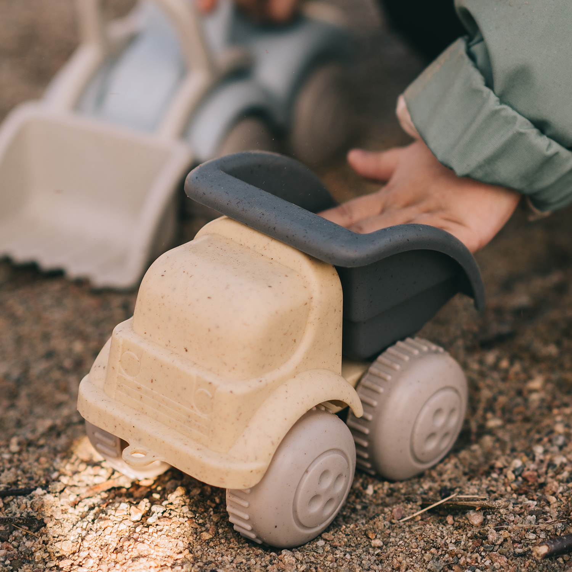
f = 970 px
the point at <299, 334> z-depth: 377 millimeters
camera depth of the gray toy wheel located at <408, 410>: 406 millimeters
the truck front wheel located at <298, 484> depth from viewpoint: 371 millimeters
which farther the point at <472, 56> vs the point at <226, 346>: the point at <472, 56>
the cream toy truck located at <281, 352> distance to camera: 371 millimeters
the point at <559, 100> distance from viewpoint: 407 millimeters
